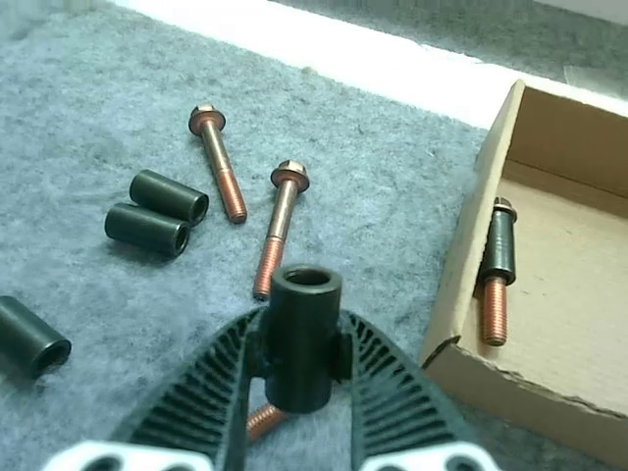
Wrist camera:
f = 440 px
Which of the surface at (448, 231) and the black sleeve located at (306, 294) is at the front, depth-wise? black sleeve located at (306, 294)
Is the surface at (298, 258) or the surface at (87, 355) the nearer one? surface at (87, 355)
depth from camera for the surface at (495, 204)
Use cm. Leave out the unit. 21.8
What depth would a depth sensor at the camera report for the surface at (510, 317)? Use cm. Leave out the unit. 20.6
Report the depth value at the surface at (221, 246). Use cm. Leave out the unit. 21.5
